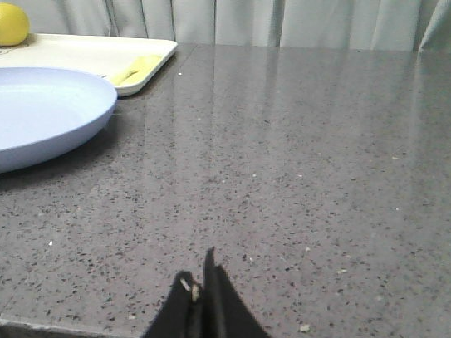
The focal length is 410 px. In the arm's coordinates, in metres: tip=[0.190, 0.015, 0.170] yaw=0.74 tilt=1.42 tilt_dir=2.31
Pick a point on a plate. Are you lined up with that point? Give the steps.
Plate: at (2, 120)
Spot straight below the gripper: below the image
Offset right in the image ≈ -0.187 m
Offset up in the image ≈ 0.289 m
Image right, in the arm's axes = (cos(yaw), sin(yaw)) = (cos(0.74), sin(0.74)) = (0.738, 0.674)
Image up, in the arm's axes = (-sin(yaw), cos(yaw)) = (-0.674, 0.738)
Move = offset right · image right + offset up · image up = -0.187 · (0.738, 0.674) + 0.289 · (-0.674, 0.738) = (-0.333, 0.087) m
New position = tip + move = (0.190, 0.015) + (-0.333, 0.087) = (-0.143, 0.102) m
Length of the move = √((-0.333)² + 0.087²) = 0.344 m
Lined up (within 0.02 m)? 0.344 ≥ 0.02, so no
